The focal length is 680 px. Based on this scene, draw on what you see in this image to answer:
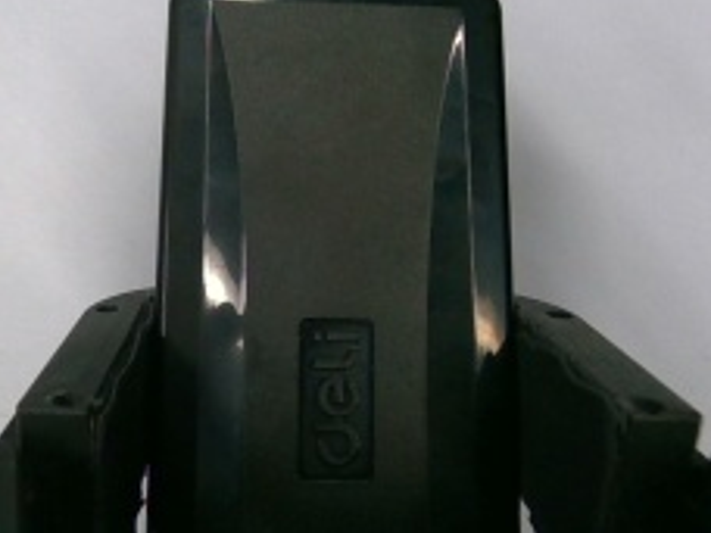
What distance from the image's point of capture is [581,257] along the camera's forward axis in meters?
0.149

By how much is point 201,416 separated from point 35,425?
2.2 centimetres

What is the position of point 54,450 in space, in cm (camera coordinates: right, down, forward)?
(-2.8, 1.7, 5.9)

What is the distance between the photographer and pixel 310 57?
3.34 inches

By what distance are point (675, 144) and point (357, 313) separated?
0.351 feet

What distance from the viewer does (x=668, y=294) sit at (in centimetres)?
15.0

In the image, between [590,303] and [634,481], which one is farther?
[590,303]

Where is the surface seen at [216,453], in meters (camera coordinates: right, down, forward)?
(-0.016, 0.022, 0.076)

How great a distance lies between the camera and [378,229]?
0.273ft

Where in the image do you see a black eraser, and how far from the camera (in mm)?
(338, 303), 81 mm

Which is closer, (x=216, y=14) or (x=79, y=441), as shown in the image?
(x=79, y=441)

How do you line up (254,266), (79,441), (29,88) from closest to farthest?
1. (79,441)
2. (254,266)
3. (29,88)

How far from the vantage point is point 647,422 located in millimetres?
65

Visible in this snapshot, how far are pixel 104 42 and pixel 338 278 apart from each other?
0.097 metres

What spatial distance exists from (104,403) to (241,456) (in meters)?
0.020

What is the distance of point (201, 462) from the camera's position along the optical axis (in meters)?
0.076

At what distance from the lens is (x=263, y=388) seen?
78 millimetres

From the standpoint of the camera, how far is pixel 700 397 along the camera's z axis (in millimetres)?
146
